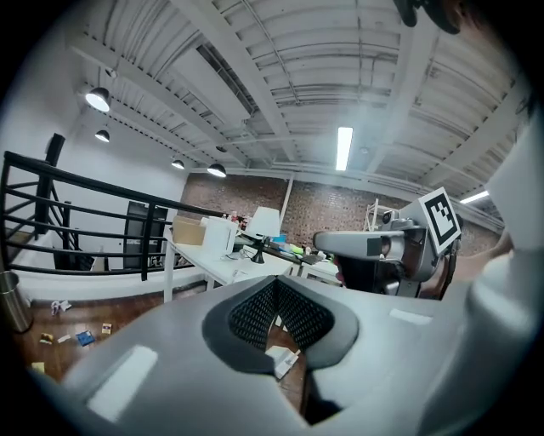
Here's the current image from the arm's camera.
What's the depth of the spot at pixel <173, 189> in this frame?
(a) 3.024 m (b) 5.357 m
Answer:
(b) 5.357 m
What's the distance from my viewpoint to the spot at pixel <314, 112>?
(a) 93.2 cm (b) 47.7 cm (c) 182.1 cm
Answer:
(c) 182.1 cm
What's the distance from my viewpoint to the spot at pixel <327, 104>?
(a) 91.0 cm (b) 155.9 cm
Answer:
(b) 155.9 cm
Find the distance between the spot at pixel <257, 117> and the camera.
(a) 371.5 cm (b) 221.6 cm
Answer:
(b) 221.6 cm
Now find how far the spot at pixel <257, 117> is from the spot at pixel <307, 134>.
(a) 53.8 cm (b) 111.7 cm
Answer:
(b) 111.7 cm
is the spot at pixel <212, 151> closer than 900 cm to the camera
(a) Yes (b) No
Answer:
(a) Yes
